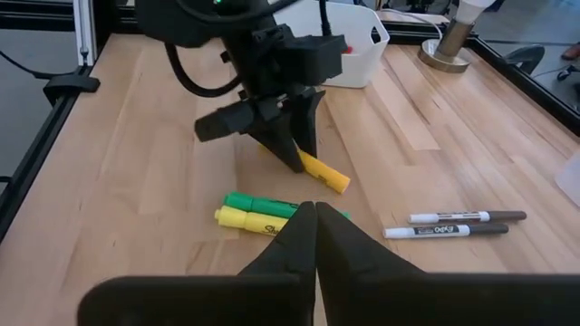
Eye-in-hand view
Along the camera's viewing axis, pixel column 61, row 311 is twenty-one centimetres out.
From the lens, pixel column 539, row 162 is about forty centimetres away.
The photo places pixel column 341, row 80 at a depth of forty-five centimetres.
The distance from the camera to pixel column 341, row 296 comes out to seven centimetres.
Between pixel column 327, row 94 and pixel column 265, row 170, the one that lies farther from the camera is pixel column 327, row 94.
